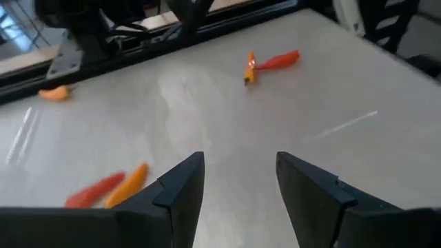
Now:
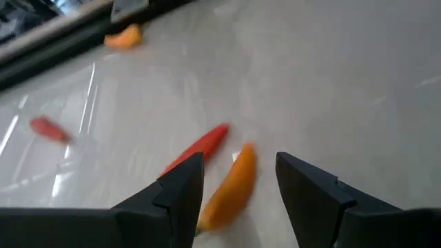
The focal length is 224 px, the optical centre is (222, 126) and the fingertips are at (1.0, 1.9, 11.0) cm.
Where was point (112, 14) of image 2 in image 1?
[48, 73]
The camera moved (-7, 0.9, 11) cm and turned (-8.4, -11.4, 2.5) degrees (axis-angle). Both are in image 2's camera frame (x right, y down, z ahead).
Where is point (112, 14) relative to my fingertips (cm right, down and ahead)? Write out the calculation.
In image 1: (48, 73)
Lens distortion: small
Without the rotation = (48, 73) rotated by (8.4, 11.4, -2.5) degrees = (103, 52)
Disparity in y = 52 − 14 = 38 px
Pixels from centre = 52 − 126 = -74 px
Depth = (focal length × move down − pixels from centre × move ahead) ÷ disparity = (224 × 0.9 − (-74) × 11) ÷ 38 = (201.6 − (-814)) ÷ 38 = 1015.6 ÷ 38 = 26.7 cm
Right of the camera ≈ -13.3 cm
Down from the camera ≈ -13.5 cm
Offset = (right, down, depth) − fingertips = (-13.3, -13.5, 26.7) − (1.0, 1.9, 11.0) = (-14.3, -15.4, 15.7) cm
Between the fingers? no
